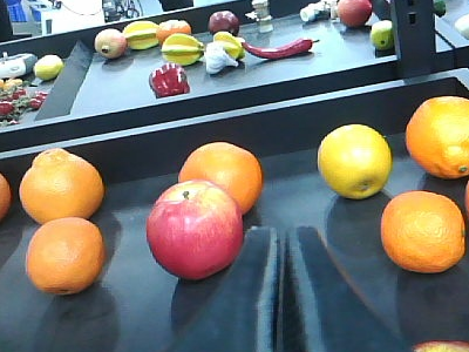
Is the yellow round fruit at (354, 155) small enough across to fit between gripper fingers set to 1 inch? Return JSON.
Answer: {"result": false}
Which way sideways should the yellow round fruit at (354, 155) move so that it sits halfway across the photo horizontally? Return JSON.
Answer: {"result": "left"}
